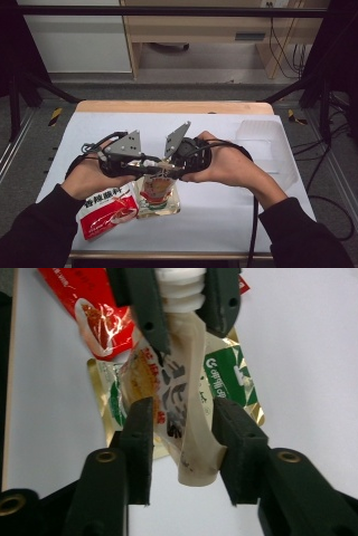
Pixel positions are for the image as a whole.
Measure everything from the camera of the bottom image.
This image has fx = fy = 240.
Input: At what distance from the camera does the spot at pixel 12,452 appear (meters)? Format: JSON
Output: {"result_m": 0.229}
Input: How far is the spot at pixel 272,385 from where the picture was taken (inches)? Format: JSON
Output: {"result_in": 12.5}
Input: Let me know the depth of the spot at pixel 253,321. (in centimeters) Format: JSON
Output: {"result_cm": 33.4}
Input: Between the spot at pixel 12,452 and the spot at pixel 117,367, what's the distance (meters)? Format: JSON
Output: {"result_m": 0.136}
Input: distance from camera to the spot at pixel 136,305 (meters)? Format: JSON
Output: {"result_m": 0.075}
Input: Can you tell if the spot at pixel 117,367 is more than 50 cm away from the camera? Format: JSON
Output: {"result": false}
